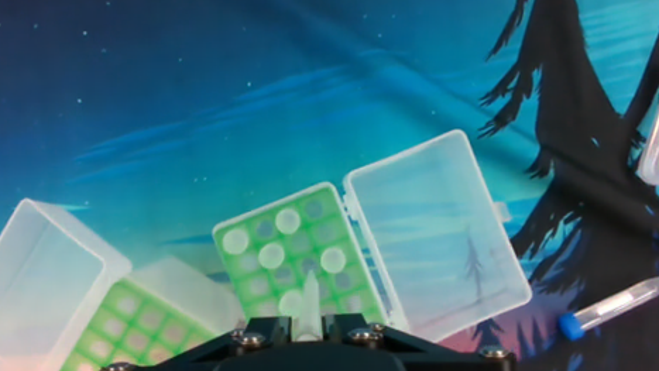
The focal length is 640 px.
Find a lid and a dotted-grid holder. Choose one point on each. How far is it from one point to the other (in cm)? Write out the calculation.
Lid: pixel (418, 203), depth ≈ 54.6 cm
Dotted-grid holder: pixel (289, 240), depth ≈ 41.1 cm
Gap in the image plane ≈ 10.6 cm
Depth gap = 54.6 - 41.1 = 13.5 cm
Total distance = √(gap in the image plane² + depth gap²) = √(10.6² + 13.5²) = 17.2 cm
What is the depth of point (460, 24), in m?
0.545
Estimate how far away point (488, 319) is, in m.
0.546
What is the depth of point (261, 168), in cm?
55.0
